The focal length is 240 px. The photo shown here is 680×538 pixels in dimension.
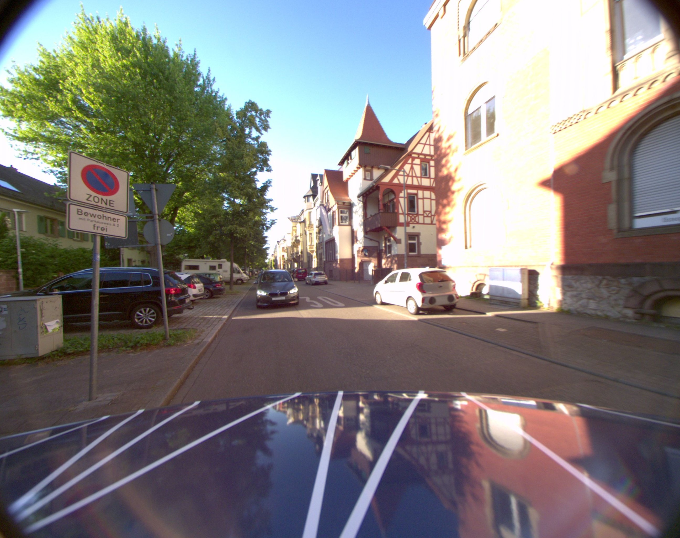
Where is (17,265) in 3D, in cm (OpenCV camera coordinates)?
(-1647, -29, 1213)

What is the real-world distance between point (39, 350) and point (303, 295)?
451 inches

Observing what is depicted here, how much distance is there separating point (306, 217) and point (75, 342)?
40.5 meters

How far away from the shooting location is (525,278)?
293 inches

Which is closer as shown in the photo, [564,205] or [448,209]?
[564,205]

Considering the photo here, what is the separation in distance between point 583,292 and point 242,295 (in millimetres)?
16747

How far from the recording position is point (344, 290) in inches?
693

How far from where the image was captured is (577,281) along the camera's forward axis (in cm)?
638

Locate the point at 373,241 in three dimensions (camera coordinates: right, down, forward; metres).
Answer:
(3.34, -3.16, 25.02)

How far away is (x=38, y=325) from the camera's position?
4.17 metres

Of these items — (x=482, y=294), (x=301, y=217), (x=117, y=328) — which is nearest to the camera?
(x=117, y=328)

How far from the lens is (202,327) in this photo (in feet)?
23.8

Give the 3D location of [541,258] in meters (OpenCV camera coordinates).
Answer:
(6.23, -0.42, 7.44)

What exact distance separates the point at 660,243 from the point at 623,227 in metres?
0.73

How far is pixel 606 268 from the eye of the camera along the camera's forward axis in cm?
586

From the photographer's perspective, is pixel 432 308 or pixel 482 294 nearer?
pixel 432 308

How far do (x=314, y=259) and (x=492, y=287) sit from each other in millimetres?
33491

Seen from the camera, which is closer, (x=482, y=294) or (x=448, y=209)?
(x=482, y=294)

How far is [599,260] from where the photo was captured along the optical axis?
5.98 m

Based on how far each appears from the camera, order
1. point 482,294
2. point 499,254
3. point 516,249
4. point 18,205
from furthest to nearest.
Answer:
point 18,205
point 482,294
point 499,254
point 516,249

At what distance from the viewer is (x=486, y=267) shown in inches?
365

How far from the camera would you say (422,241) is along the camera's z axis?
22.7m

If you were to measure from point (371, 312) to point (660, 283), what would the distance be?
7.01 meters
